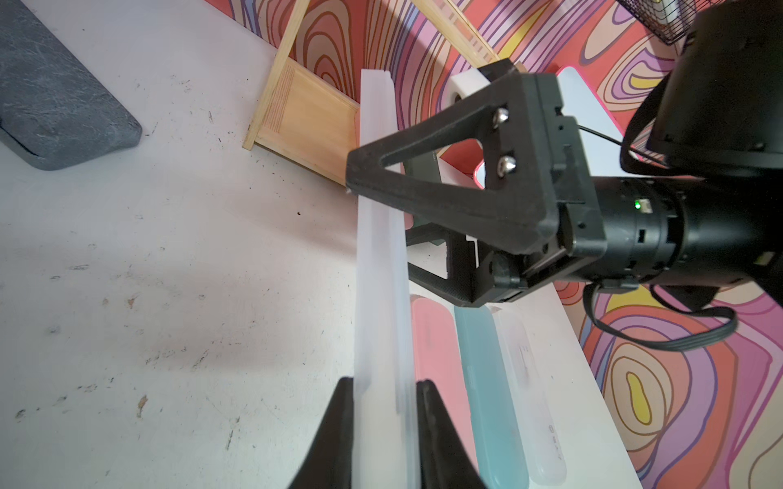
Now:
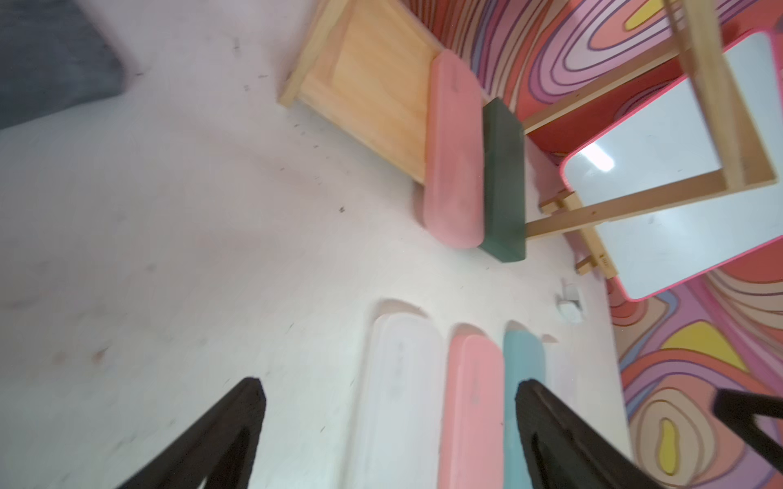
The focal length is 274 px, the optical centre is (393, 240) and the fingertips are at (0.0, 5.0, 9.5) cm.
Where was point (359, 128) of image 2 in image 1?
[303, 156]
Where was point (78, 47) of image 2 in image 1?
[115, 117]
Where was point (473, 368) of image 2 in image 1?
[424, 322]
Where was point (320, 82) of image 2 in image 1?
[272, 130]
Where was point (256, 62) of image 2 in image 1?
[225, 124]
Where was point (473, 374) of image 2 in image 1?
[425, 326]
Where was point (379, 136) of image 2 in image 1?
[320, 162]
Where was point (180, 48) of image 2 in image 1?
[173, 119]
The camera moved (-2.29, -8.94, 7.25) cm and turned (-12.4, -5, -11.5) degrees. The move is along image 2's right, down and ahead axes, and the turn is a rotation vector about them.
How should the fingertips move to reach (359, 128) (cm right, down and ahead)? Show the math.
Match in image 1: (303, 156)
Lens distortion: small
With the camera's turn undone = (303, 156) rotated by (12.4, 5, 11.5) degrees = (347, 73)
Parallax in y = 73 − 128 = -55 px
Pixels from centre = 73 − 240 = -167 px
Depth = (focal length × move down − pixels from centre × move ahead) / parallax = (274 × (-8.94) − (-167) × 7.25) / (-55) = (-2449.56 − (-1210.75)) / (-55) = -1238.81 / (-55) = 22.5 cm
Right of the camera ≈ -2.8 cm
Down from the camera ≈ -8.6 cm
From the fingertips = (right, down, depth) − fingertips = (-2.8, -8.6, 22.5) − (0.0, 5.0, 9.5) = (-2.8, -13.6, 13.0) cm
Between the fingers? no
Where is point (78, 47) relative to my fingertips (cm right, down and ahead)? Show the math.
Match in image 1: (115, 117)
Lens distortion: small
With the camera's turn undone = (115, 117) rotated by (12.4, 5, 11.5) degrees = (160, -6)
Parallax in x = 160 − 78 = 82 px
Pixels from centre = 160 − 393 = -233 px
Depth = (focal length × move right − pixels from centre × move ahead) / parallax = (274 × (-2.29) − (-233) × 7.25) / 82 = (-627.46 − (-1689.25)) / 82 = 1061.79 / 82 = 12.9 cm
Right of the camera ≈ -14.9 cm
Down from the camera ≈ -8.6 cm
From the fingertips = (right, down, depth) − fingertips = (-14.9, -8.6, 12.9) − (0.0, 5.0, 9.5) = (-14.9, -13.6, 3.4) cm
Between the fingers? no
